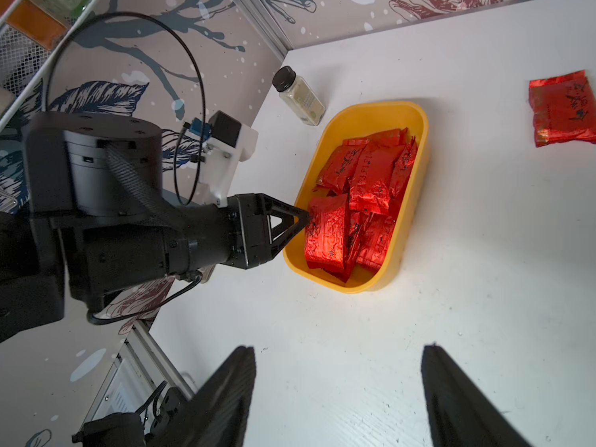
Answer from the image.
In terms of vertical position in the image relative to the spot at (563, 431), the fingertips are further up.
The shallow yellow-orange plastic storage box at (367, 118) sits 35.8 cm from the gripper's fingertips.
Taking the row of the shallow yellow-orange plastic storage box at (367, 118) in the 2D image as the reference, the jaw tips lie below it.
